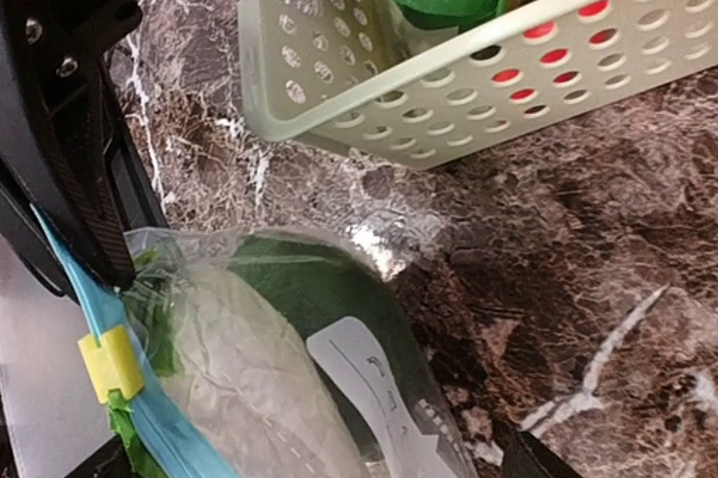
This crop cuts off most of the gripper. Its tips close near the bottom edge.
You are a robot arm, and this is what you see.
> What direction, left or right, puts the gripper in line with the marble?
The marble? right.
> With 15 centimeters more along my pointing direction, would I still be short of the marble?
No.
